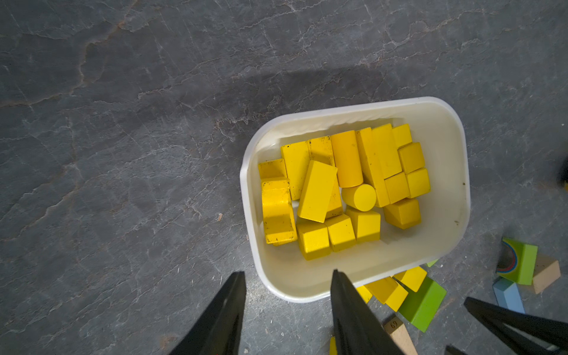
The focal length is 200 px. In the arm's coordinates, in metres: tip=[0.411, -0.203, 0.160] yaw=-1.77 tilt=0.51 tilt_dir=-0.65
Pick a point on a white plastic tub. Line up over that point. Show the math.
White plastic tub: pixel (296, 279)
Going straight down, the gripper lands at: (259, 221)
Offset right in the image ≈ 0.035 m
Offset up in the image ≈ -0.052 m
Image right, in the arm's axes = (cos(yaw), sin(yaw)) = (cos(-1.77), sin(-1.77)) = (-0.198, -0.980)
Image up, in the arm's axes = (-sin(yaw), cos(yaw)) = (0.980, -0.198)
Move = offset right × image right + offset up × image up = 0.035 × (-0.198, -0.980) + (-0.052) × (0.980, -0.198) = (-0.058, -0.024) m
Goal = tip + move = (0.411, -0.203) + (-0.058, -0.024) = (0.353, -0.227) m
Length of the move = √((-0.058)² + (-0.024)²) = 0.063 m
Lined up before moving (within 0.02 m)? 0.063 ≥ 0.02, so no
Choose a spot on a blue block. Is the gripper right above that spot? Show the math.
Blue block: pixel (506, 289)
Going straight down, the gripper lands at: (259, 221)
Offset right in the image ≈ 0.388 m
Offset up in the image ≈ -0.127 m
Image right, in the arm's axes = (cos(yaw), sin(yaw)) = (cos(-1.77), sin(-1.77)) = (-0.198, -0.980)
Image up, in the arm's axes = (-sin(yaw), cos(yaw)) = (0.980, -0.198)
Move = offset right × image right + offset up × image up = 0.388 × (-0.198, -0.980) + (-0.127) × (0.980, -0.198) = (-0.201, -0.355) m
Goal = tip + move = (0.411, -0.203) + (-0.201, -0.355) = (0.210, -0.558) m
Length of the move = √((-0.201)² + (-0.355)²) = 0.408 m
Lined up (within 0.02 m)? 0.408 ≥ 0.02, so no
